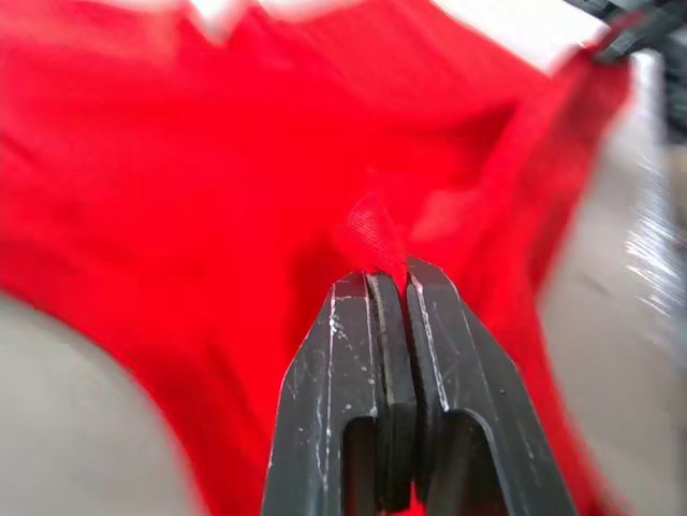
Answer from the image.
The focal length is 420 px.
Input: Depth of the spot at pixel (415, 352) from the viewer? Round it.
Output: 6 cm.
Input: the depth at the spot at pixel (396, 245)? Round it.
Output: 9 cm.
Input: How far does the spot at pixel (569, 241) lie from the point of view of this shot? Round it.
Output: 21 cm.
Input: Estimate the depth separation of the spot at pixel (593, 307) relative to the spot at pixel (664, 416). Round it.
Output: 3 cm.
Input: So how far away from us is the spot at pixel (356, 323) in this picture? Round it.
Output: 7 cm.
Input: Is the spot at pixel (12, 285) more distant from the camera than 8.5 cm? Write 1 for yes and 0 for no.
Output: 1
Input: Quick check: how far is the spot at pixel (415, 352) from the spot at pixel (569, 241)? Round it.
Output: 18 cm.
